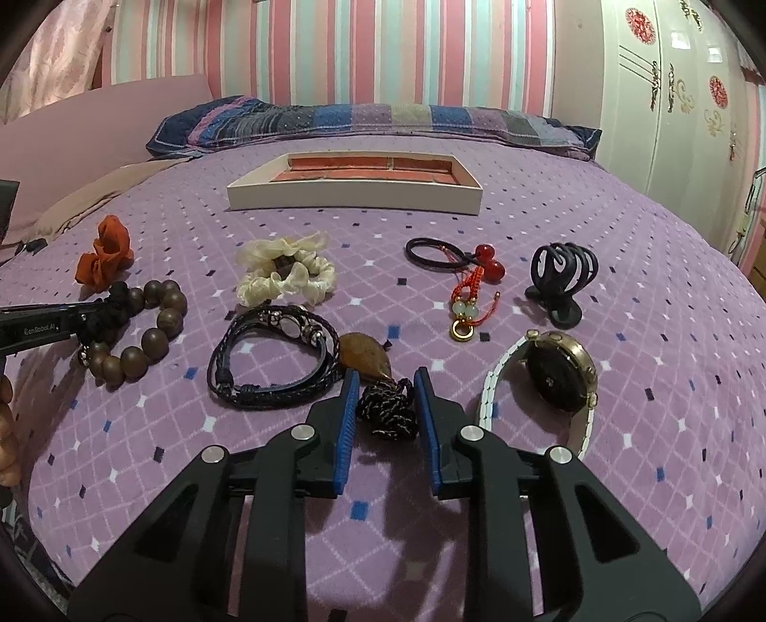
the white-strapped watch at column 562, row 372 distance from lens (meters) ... 0.11
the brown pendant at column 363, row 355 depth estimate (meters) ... 0.14
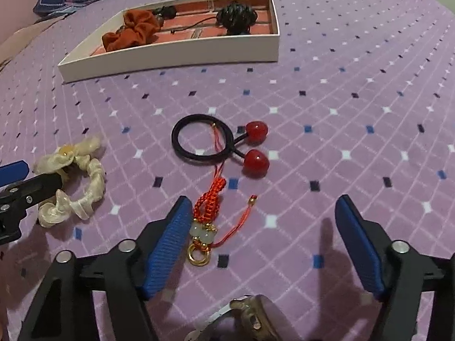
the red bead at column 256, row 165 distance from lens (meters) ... 0.15
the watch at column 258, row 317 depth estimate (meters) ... 0.07
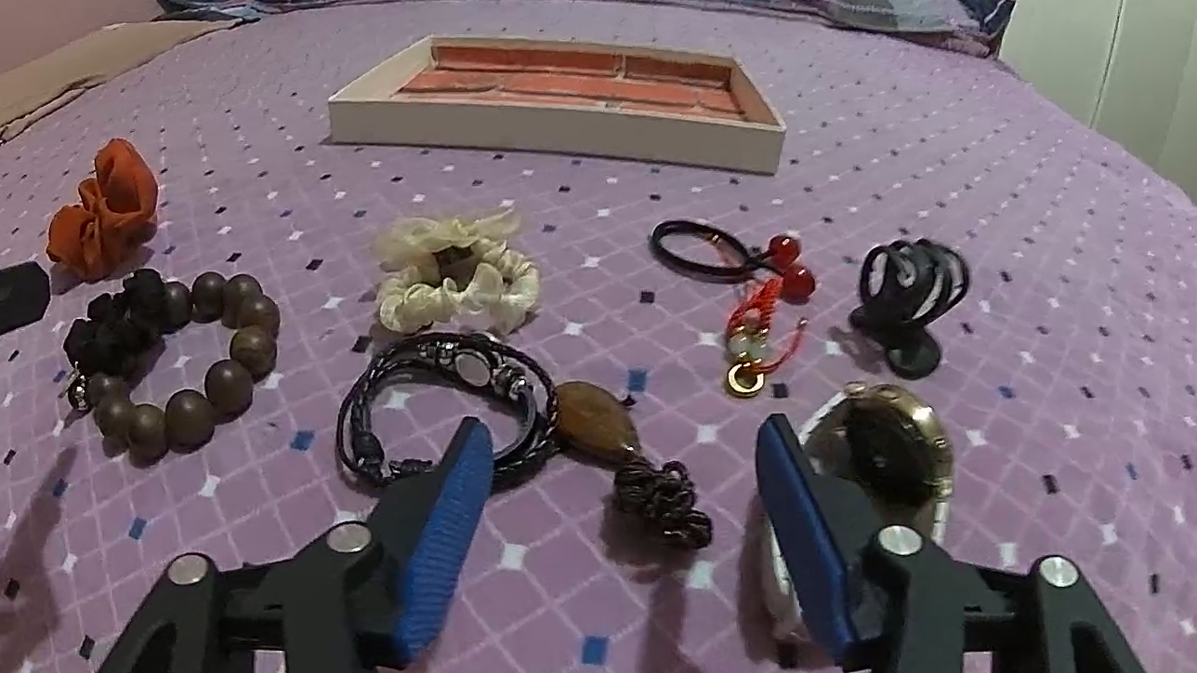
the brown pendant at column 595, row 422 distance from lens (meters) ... 0.18
